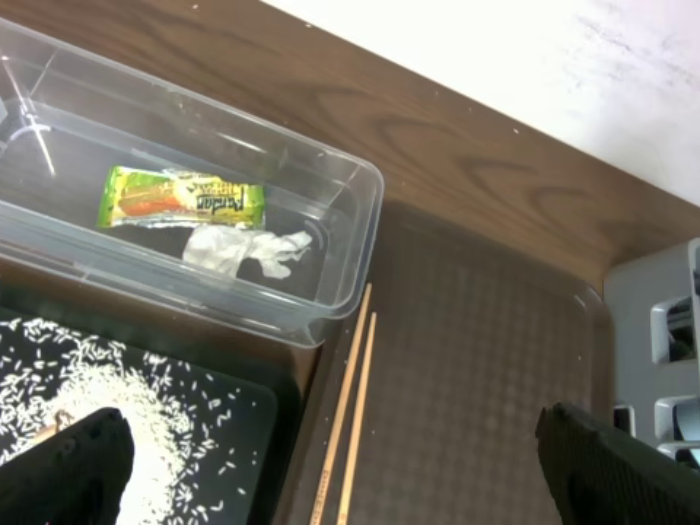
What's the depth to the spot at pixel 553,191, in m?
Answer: 0.584 meters
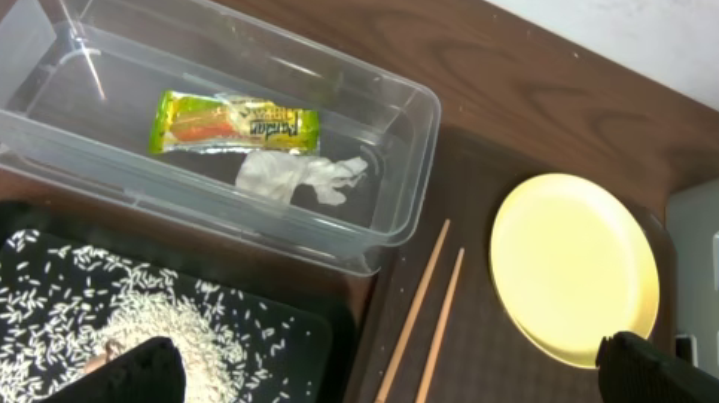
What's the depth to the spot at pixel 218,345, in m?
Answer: 0.369 meters
